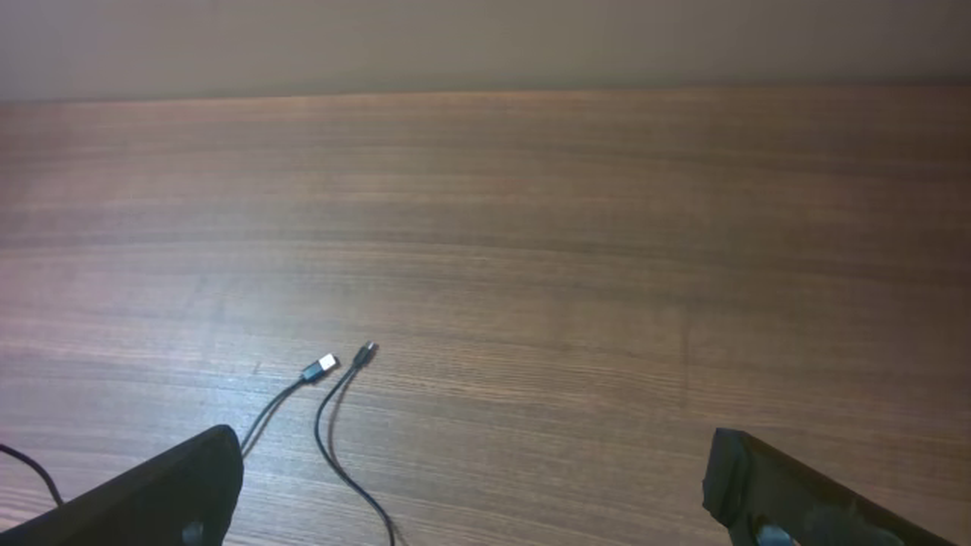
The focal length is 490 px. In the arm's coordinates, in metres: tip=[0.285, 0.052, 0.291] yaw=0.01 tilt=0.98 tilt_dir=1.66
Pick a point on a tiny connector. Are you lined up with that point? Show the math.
Tiny connector: at (325, 363)
Where the gripper would land, going straight down: (528, 540)
Error right in the picture ≈ -0.179 m
Error up in the picture ≈ 0.141 m
Picture right, in the arm's axes = (cos(yaw), sin(yaw)) = (cos(0.01), sin(0.01)) = (1.000, 0.010)
Picture up, in the arm's axes = (-sin(yaw), cos(yaw)) = (-0.010, 1.000)
Move = error right × picture right + error up × picture up = -0.179 × (1.000, 0.010) + 0.141 × (-0.010, 1.000) = (-0.180, 0.139) m
Target = tip + move = (0.285, 0.052) + (-0.180, 0.139) = (0.105, 0.191) m
Distance to move = √((-0.180)² + 0.139²) = 0.227 m
Lined up (within 0.02 m)? 0.227 ≥ 0.02, so no
